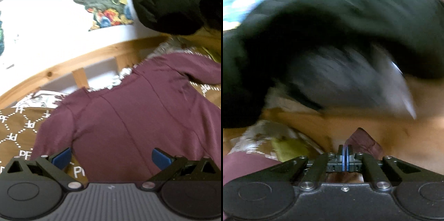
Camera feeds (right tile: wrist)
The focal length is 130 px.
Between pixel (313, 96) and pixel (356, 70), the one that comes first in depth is pixel (356, 70).
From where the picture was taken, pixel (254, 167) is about 9.5 inches away.
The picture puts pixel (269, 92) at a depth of 12.3 inches.
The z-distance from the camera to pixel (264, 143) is 12.0 inches.
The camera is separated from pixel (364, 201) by 1.7 inches.
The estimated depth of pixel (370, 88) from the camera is 6.2 inches.
